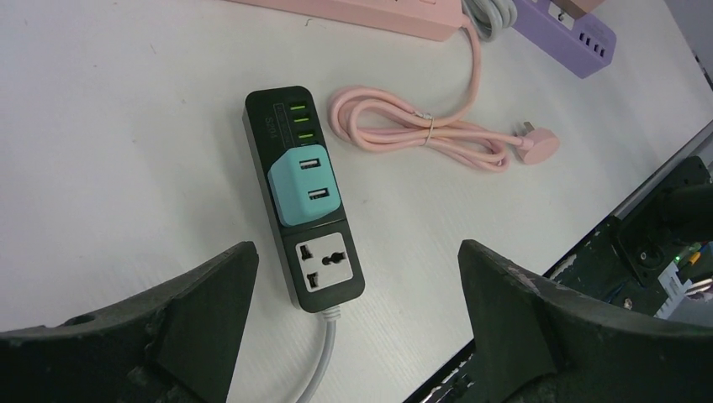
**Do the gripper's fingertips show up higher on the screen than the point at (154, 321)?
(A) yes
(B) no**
A

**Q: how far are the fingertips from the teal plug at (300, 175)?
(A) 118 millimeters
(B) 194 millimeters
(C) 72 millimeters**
C

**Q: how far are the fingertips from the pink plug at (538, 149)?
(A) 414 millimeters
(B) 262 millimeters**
B

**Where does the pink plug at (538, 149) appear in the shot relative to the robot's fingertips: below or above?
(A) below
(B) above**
B

